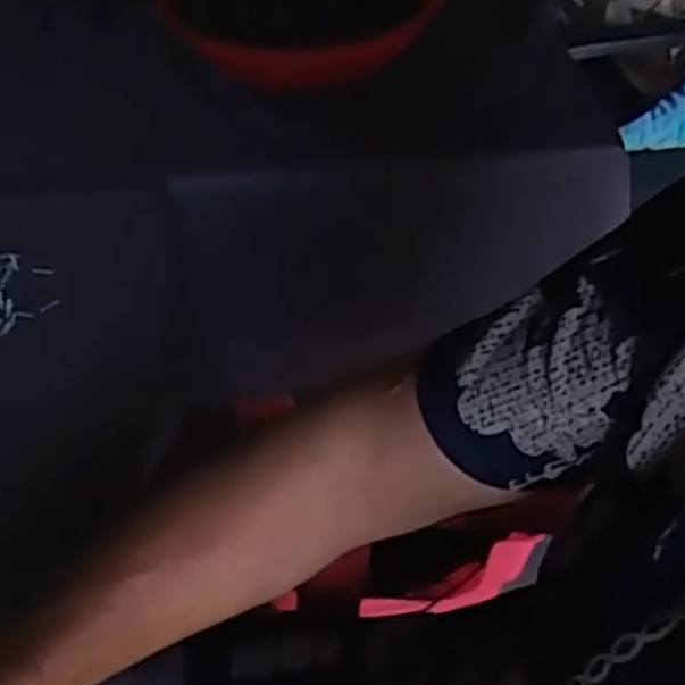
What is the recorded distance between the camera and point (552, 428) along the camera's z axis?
337 mm

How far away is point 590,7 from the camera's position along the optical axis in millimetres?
904

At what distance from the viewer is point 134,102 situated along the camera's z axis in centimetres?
86.2

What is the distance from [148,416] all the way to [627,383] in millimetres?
325

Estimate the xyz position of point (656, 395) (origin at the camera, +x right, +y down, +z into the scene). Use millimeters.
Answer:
(102, 17, 298)

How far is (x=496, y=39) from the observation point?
903mm

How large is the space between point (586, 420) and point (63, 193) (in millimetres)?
470

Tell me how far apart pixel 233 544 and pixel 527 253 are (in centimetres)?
45.4

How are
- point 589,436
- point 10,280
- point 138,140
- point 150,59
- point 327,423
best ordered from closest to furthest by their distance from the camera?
1. point 589,436
2. point 327,423
3. point 10,280
4. point 150,59
5. point 138,140

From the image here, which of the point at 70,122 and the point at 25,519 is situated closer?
the point at 25,519

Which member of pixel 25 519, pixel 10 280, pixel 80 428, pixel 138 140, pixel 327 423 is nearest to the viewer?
pixel 327 423

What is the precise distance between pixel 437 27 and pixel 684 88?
32.6 centimetres

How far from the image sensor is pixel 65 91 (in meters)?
0.850

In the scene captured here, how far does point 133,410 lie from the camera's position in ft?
1.813

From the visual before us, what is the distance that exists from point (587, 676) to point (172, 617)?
16.9cm

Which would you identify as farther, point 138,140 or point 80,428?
point 138,140

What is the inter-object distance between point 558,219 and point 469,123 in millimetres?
241

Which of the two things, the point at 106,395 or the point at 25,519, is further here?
the point at 106,395

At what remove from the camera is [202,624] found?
39.2 centimetres

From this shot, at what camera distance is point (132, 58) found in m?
0.819

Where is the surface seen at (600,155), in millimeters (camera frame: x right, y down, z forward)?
(206, -151, 721)

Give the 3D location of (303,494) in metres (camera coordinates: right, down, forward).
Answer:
(-0.017, 0.066, 0.391)

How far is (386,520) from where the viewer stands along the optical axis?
1.346 ft
